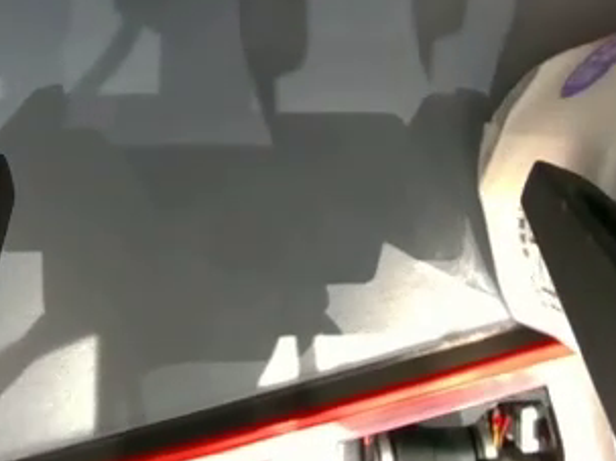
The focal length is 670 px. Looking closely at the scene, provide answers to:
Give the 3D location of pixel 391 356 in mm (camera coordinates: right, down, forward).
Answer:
(21, 33, 185)

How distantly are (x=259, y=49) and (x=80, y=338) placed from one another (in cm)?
8.7

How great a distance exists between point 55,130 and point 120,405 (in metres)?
0.073

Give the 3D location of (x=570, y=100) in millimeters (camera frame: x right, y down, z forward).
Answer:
(55, -28, 151)

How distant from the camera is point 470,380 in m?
0.185

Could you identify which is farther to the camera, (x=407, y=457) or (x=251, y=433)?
(x=407, y=457)

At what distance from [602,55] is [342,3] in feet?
0.200

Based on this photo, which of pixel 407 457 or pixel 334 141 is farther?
pixel 407 457

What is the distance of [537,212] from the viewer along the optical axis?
13.7cm

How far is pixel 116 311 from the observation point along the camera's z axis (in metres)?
0.171

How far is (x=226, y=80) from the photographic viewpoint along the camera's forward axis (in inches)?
6.70

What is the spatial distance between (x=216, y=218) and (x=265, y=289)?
2.2 cm

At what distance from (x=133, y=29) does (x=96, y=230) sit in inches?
2.05

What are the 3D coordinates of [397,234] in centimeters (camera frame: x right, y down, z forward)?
(2.3, 0.1, 18.1)

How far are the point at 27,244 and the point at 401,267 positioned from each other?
9.7 cm

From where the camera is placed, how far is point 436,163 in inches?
7.13

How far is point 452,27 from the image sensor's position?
0.582 ft

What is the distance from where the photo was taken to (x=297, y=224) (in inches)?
6.96

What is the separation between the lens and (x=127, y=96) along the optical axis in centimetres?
16.7

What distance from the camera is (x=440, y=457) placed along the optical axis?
842 millimetres

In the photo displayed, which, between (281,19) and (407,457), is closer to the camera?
(281,19)
